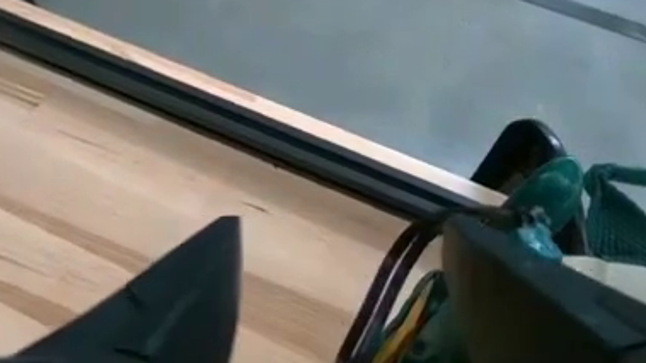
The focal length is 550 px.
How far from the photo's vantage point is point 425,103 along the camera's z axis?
1.451 metres

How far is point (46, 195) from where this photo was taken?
32.3cm

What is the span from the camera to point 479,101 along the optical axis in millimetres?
1470

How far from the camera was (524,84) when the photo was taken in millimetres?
1510

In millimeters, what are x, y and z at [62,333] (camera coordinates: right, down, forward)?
(-30, 17, 63)

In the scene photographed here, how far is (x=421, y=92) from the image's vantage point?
4.808 ft

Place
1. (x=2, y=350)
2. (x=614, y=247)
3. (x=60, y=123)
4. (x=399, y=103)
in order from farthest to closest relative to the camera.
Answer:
(x=399, y=103) → (x=60, y=123) → (x=2, y=350) → (x=614, y=247)

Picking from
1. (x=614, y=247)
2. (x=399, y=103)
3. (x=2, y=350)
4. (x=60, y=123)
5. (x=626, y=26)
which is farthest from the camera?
(x=626, y=26)

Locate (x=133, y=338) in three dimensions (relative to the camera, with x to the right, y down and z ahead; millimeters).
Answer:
(-21, 17, 61)

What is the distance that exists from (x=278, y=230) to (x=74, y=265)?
116mm

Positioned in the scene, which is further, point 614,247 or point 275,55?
point 275,55

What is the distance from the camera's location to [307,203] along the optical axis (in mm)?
336

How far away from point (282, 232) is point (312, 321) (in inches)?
2.13

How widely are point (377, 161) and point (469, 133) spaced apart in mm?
1133

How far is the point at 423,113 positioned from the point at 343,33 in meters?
0.334

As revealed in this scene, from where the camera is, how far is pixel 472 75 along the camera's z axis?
1511 millimetres

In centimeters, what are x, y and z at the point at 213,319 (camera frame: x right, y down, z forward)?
(-1.6, 2.0, 8.2)

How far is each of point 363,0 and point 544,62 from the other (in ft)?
1.787

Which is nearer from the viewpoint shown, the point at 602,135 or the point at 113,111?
the point at 113,111

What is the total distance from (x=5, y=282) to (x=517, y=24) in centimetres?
160.6

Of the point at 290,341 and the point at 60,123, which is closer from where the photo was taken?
the point at 290,341

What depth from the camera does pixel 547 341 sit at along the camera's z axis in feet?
0.242

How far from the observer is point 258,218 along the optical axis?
329 mm
